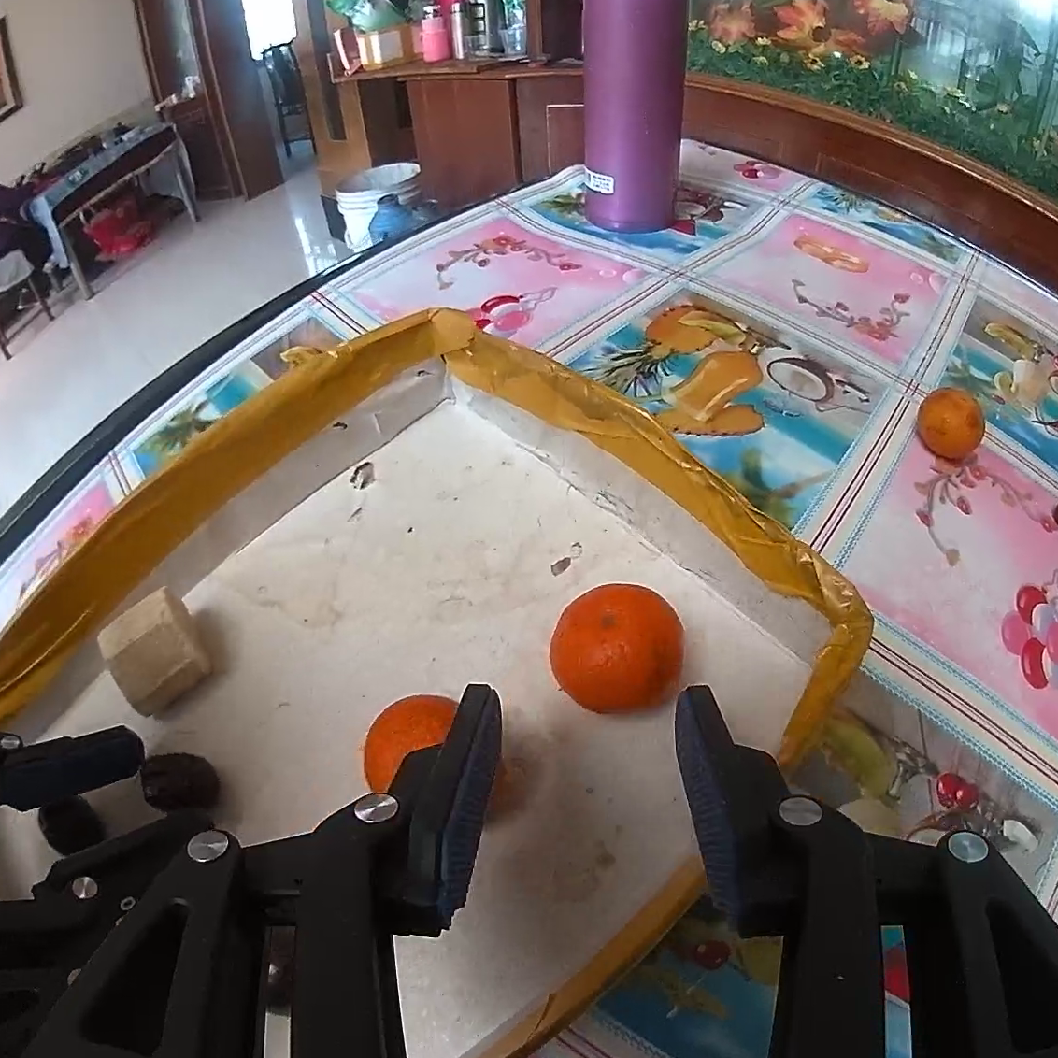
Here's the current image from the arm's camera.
Pulled directly away from the camera, would the purple flask lead the way ahead of the beige cut chunk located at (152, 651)?
yes
If a pointer landed on the beige cut chunk when it was meant for the purple flask, which direction would correct it, left or right?
right
Keeping the beige cut chunk visible while masking the orange located at (620, 643), from which side of the image should a card slide in: right or left?
right
